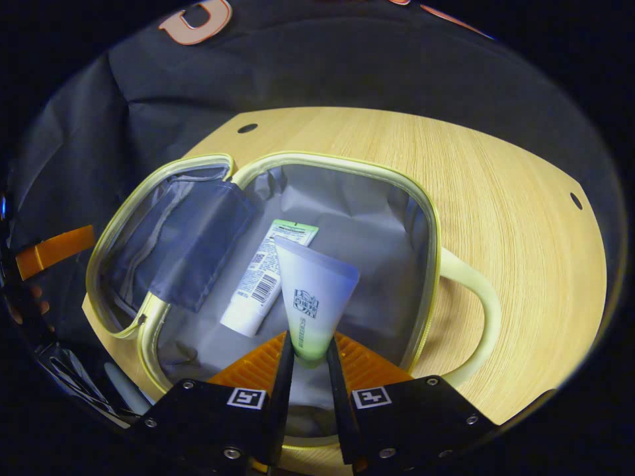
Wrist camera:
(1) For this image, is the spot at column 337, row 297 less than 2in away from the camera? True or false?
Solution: False
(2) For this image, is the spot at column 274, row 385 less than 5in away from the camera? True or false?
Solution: True
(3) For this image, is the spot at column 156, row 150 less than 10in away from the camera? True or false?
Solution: False
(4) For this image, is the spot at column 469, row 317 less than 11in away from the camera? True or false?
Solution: True
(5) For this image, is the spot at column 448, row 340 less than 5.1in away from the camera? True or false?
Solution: False
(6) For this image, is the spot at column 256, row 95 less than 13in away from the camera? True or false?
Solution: False
